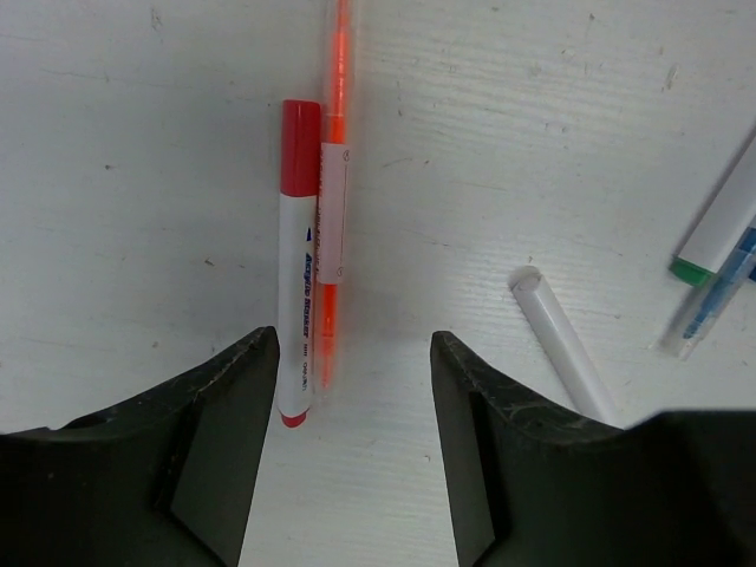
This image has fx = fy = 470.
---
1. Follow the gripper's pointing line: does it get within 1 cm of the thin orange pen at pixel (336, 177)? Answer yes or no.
no
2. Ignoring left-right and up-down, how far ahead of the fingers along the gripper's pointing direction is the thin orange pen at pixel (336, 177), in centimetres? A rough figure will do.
4
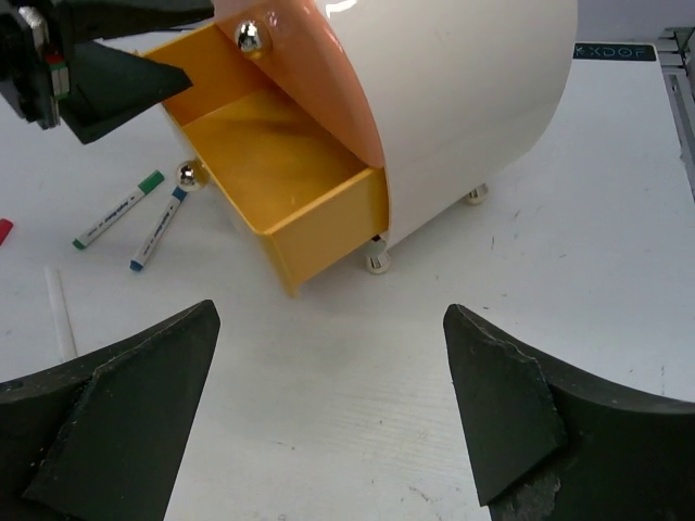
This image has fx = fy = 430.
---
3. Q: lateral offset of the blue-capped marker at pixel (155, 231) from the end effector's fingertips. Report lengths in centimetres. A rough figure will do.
20 left
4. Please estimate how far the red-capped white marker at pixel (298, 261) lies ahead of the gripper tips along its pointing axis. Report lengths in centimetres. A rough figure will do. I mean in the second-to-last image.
3
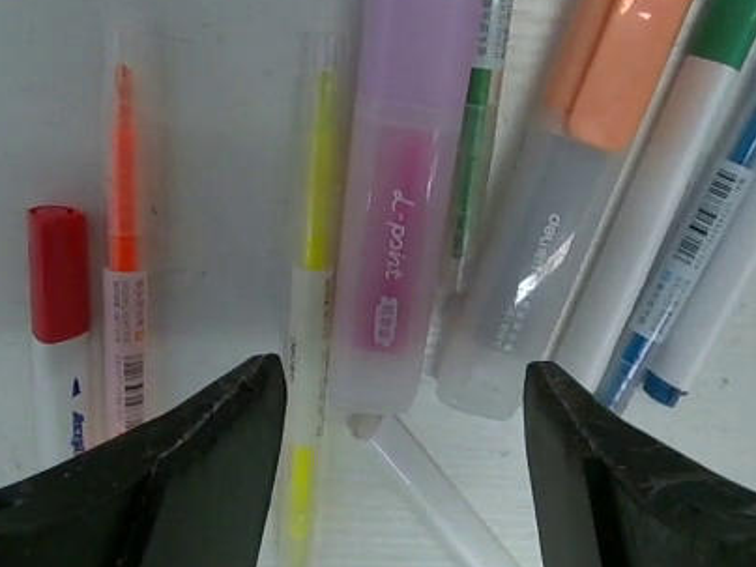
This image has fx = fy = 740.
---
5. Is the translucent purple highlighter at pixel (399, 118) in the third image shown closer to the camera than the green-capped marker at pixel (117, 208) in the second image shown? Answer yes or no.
yes
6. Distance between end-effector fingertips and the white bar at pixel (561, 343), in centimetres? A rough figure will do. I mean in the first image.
9
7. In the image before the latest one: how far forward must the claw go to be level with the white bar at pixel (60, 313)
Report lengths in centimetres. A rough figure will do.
15
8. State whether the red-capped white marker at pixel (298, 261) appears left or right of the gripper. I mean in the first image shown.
left
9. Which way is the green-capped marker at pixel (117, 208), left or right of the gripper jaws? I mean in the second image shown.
left
